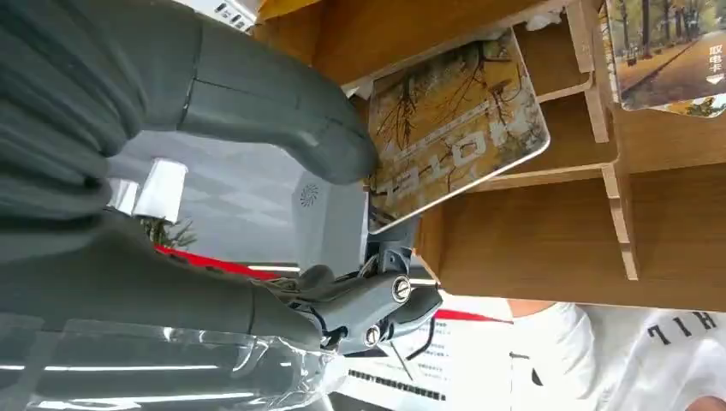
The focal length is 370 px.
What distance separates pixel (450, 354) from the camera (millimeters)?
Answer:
4889mm
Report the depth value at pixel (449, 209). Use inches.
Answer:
8.6in
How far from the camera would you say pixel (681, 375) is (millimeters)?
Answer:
607mm
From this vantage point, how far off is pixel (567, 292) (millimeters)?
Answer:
164mm
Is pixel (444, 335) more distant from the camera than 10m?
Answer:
no
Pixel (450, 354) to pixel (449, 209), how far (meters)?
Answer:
5.175m
